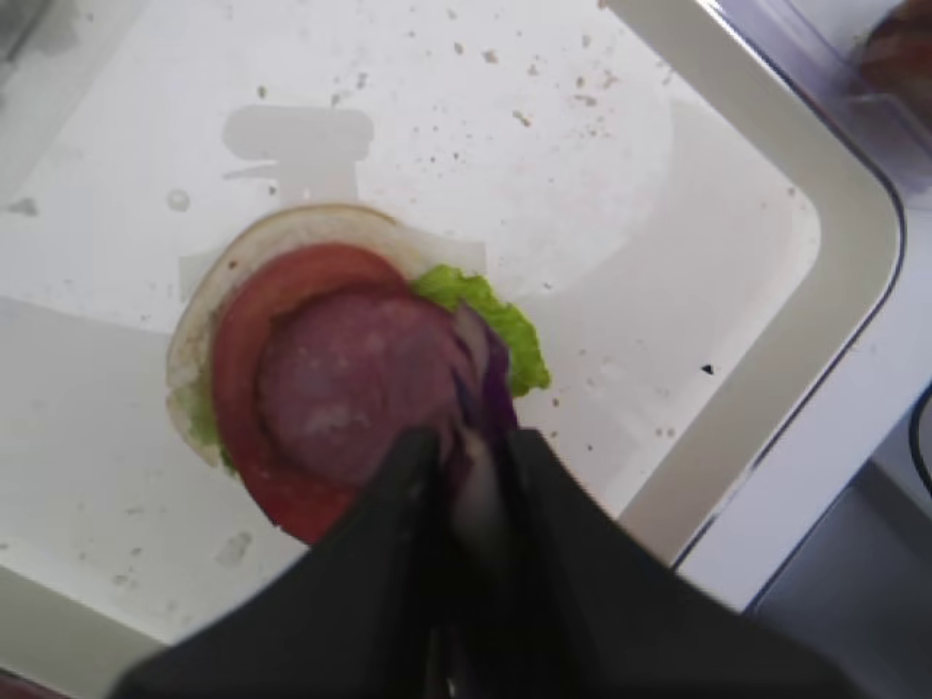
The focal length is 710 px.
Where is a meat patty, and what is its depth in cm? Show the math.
Pixel: (348, 385)
Opposite edges: (275, 439), (444, 312)
Size in pixels = √((444 − 275)² + (439 − 312)²) = 211 px
Actual size ≈ 5.2 cm
Distance = focal length × actual size / size in pixels = 710 × 5.2 / 211 = 17.5 cm
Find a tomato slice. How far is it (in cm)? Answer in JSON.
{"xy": [255, 328], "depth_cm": 17.8}
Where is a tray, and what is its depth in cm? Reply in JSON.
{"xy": [787, 364], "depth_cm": 22.8}
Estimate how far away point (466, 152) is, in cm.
20.5
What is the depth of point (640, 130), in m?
0.214
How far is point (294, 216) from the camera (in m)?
0.189
